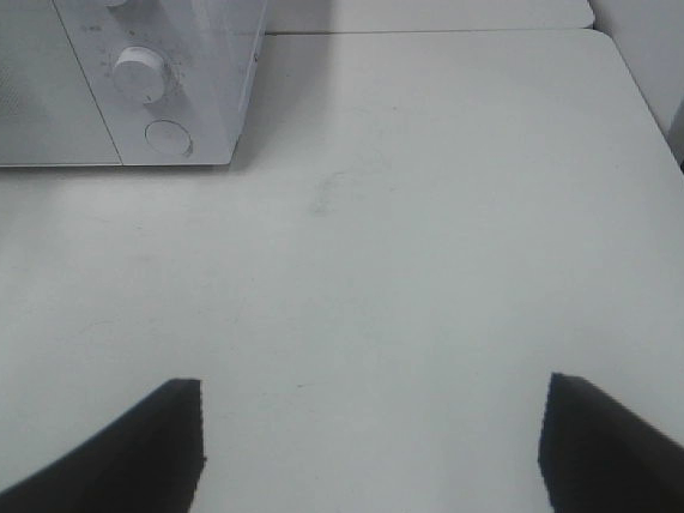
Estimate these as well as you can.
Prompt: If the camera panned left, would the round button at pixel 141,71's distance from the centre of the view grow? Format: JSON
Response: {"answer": "no"}

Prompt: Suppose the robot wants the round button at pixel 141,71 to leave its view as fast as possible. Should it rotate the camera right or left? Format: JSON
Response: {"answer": "right"}

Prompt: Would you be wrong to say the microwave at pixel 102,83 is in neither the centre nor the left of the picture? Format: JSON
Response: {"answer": "yes"}

